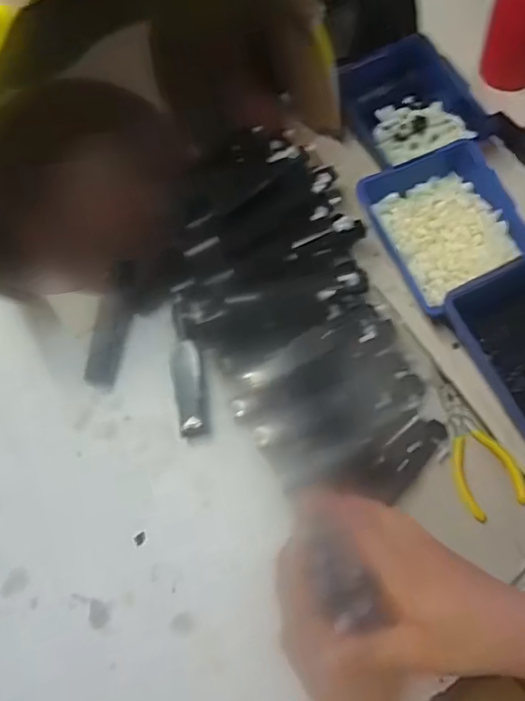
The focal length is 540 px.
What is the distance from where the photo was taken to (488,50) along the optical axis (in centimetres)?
52.4

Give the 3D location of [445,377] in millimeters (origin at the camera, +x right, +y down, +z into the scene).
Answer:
(159, 22, 440)

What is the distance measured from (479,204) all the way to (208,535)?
36.8 cm

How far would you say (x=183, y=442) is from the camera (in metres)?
0.480

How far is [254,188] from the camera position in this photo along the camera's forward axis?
473mm

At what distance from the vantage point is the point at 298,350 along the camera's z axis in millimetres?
438

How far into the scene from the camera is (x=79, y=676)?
422mm

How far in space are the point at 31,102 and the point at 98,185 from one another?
3.17 inches

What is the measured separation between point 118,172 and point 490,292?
35.1 cm

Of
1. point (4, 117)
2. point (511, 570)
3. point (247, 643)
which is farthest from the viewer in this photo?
point (4, 117)

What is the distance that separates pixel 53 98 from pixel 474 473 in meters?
0.473

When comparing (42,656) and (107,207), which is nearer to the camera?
(42,656)

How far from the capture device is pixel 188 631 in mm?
426

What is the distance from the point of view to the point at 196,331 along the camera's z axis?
1.655 feet

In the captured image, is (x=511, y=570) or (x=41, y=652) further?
(x=41, y=652)

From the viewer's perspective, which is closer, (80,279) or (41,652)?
(41,652)

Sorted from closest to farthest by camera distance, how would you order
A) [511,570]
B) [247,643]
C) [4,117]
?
[511,570] < [247,643] < [4,117]

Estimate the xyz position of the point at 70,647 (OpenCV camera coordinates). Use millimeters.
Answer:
(-133, 214, 428)

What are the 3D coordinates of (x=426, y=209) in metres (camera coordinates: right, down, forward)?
(0.154, -0.132, 0.473)

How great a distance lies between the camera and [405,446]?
41.9 cm

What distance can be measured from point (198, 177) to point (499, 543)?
39.7cm

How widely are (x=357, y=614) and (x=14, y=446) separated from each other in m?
0.338

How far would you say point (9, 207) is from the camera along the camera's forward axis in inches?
19.34
